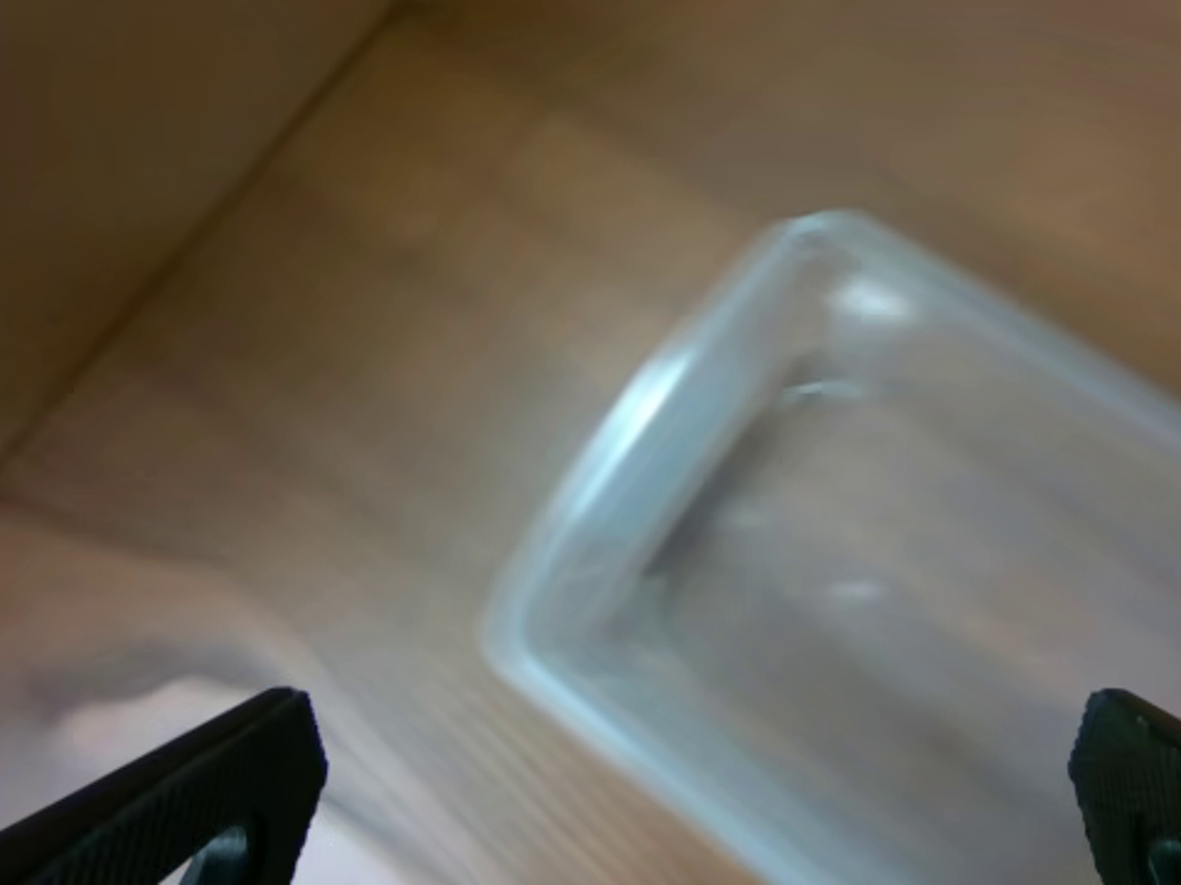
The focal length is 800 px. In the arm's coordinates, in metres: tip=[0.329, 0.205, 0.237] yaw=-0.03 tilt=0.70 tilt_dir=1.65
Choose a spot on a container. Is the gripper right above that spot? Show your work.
Container: pixel (896, 532)
Going straight down, the gripper lands at: (751, 664)
Offset right in the picture: about 0.063 m
Offset up in the picture: about 0.057 m
Picture right, in the arm's axes = (cos(yaw), sin(yaw)) = (cos(-0.03), sin(-0.03)) = (1.000, -0.030)
Picture up, in the arm's axes = (-sin(yaw), cos(yaw)) = (0.030, 1.000)
Move = offset right * picture right + offset up * picture up = 0.063 * (1.000, -0.030) + 0.057 * (0.030, 1.000) = (0.065, 0.055) m
Goal = tip + move = (0.329, 0.205) + (0.065, 0.055) = (0.394, 0.260) m
Distance to move = sqrt(0.065^2 + 0.055^2) = 0.085 m
Lined up (within 0.02 m)? 0.085 >= 0.02, so no
